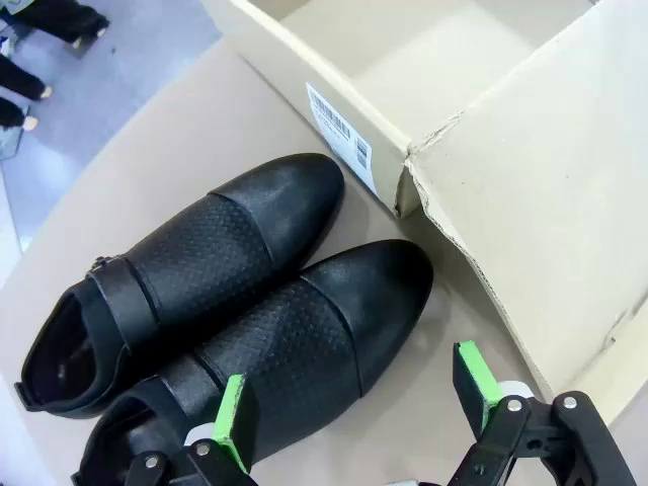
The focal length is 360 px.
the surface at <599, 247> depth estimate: 0.17 meters
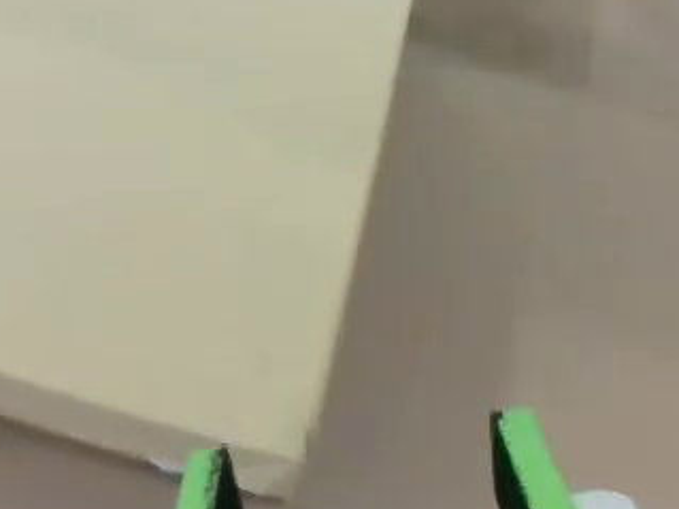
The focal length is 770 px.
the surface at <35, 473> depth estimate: 0.37 meters
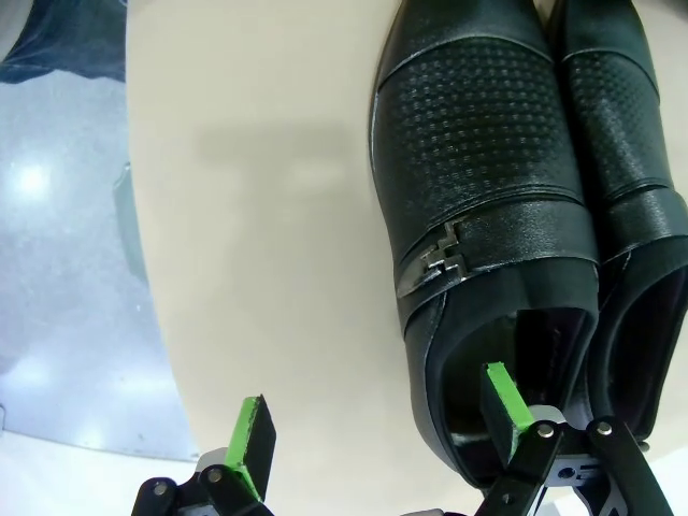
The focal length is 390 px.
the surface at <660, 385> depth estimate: 0.16 meters
